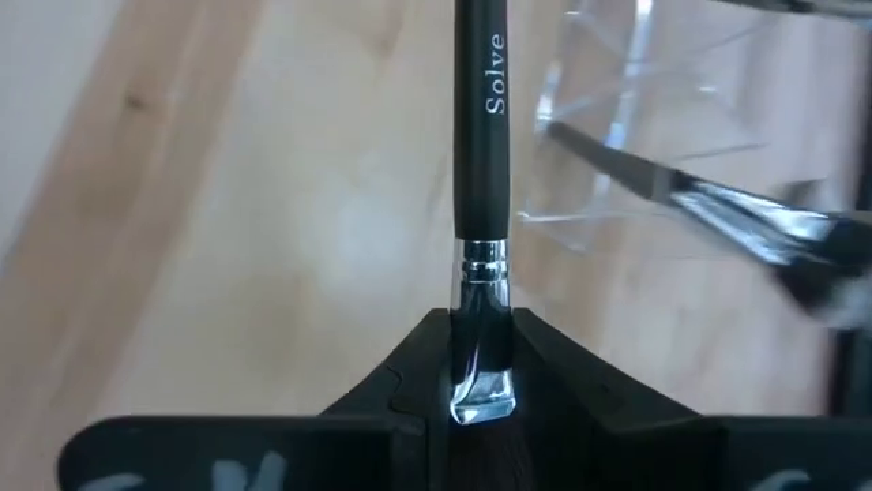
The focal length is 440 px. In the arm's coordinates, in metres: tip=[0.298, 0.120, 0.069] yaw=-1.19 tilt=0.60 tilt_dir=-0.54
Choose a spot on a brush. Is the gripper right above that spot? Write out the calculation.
Brush: pixel (480, 177)
Spot straight below the gripper: (362, 290)
Offset right in the picture ≈ -0.007 m, after correcting for the viewing angle (in raw pixels, the point is right of the landing spot)
Offset up in the picture ≈ 0.034 m
Picture right, in the arm's axes = (cos(yaw), sin(yaw)) = (cos(-1.19), sin(-1.19)) = (0.372, -0.928)
Picture up, in the arm's axes = (-sin(yaw), cos(yaw)) = (0.928, 0.372)
Move = offset right × picture right + offset up × picture up = -0.007 × (0.372, -0.928) + 0.034 × (0.928, 0.372) = (0.029, 0.019) m
New position = tip + move = (0.298, 0.120) + (0.029, 0.019) = (0.327, 0.139) m
Distance to move = √(0.029² + 0.019²) = 0.035 m
Lined up (within 0.02 m)? 0.035 ≥ 0.02, so no
